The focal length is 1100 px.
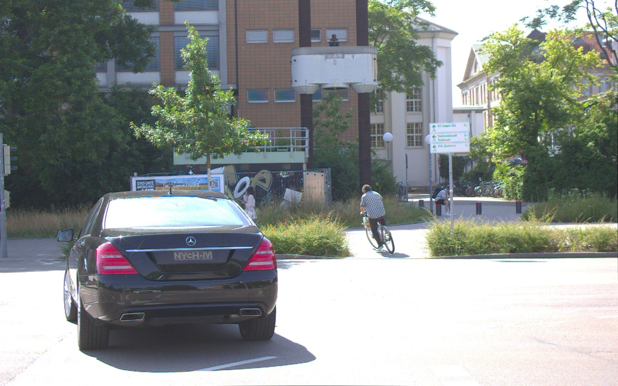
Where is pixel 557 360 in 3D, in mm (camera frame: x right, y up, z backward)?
(2100, -1428, -9239)

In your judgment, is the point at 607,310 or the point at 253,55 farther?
the point at 253,55

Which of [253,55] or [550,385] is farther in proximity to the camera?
[253,55]

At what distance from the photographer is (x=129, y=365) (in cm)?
959

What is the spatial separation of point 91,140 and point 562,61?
35.1 meters

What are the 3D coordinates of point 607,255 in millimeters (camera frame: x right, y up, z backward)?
(7230, -1581, -26519)

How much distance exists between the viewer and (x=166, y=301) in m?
9.23

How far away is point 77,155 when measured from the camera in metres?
41.1

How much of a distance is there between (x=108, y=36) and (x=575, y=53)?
30.8 meters

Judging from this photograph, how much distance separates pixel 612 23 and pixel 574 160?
298 inches

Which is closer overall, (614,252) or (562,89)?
(614,252)

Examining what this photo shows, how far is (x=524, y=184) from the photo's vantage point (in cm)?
6526

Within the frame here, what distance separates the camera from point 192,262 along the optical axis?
9444 millimetres

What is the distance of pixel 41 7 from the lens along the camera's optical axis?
4150cm

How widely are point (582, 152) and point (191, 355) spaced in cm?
5151

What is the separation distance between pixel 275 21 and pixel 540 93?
16.5 metres

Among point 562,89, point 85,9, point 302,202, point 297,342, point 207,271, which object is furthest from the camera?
point 562,89

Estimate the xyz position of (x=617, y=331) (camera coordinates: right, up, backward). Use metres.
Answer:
(3.19, -1.45, -11.32)

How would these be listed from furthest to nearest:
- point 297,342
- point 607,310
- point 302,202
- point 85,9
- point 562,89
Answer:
point 562,89, point 85,9, point 302,202, point 607,310, point 297,342

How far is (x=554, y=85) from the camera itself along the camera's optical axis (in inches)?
2497

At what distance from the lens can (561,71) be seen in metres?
67.4

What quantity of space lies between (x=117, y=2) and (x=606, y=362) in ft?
116

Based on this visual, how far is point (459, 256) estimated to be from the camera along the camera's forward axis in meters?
27.4
